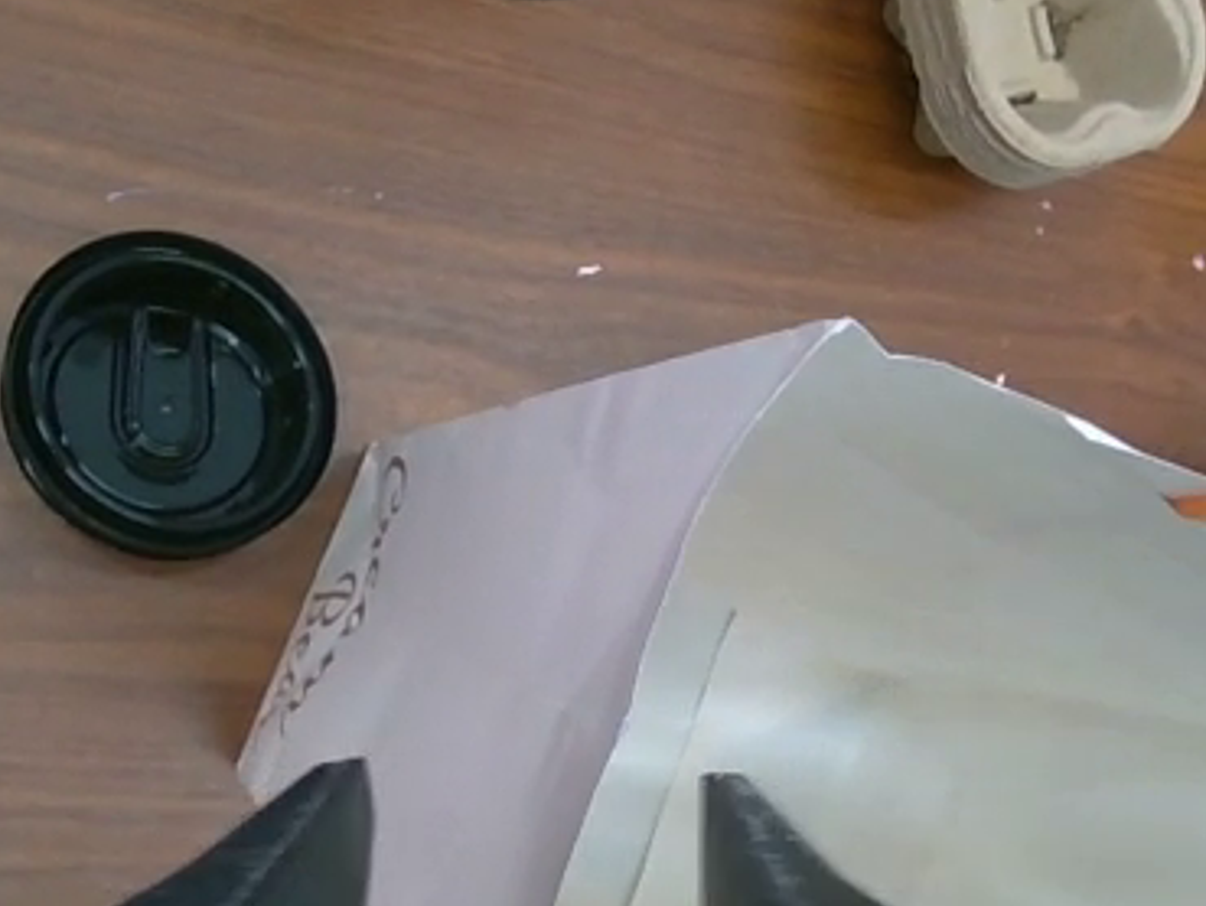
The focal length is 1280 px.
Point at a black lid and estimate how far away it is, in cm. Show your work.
Location: (164, 376)
Opposite edges: (1, 394), (334, 394)
Size in the image = 334 − 1 = 333 px
Actual size ≈ 8.8 cm
Distance from the camera = focal length × actual size / size in the image = 1280 × 8.8 / 333 = 33.8 cm
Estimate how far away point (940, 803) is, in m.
0.45
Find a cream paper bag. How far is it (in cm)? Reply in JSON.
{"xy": [744, 627], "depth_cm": 45.0}
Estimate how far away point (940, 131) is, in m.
0.43
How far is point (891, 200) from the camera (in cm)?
47.3
